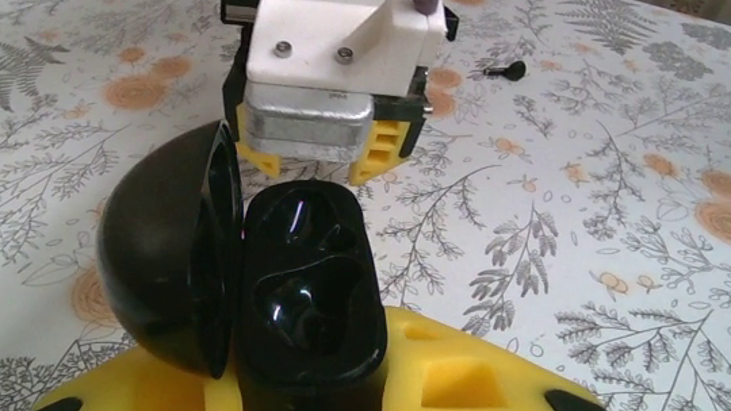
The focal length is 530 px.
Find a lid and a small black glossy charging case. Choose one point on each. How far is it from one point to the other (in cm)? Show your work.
Lid: pixel (169, 229), depth ≈ 6.5 cm
Small black glossy charging case: pixel (268, 289), depth ≈ 7.5 cm
Gap across the image ≈ 1.5 cm
Depth gap = 7.5 - 6.5 = 1.0 cm
Straight-line distance = sqrt(gap across the image^2 + depth gap^2) = sqrt(1.5^2 + 1.0^2) = 1.8 cm
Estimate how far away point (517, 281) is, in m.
0.28
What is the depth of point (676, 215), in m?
0.32
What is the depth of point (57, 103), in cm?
37.2
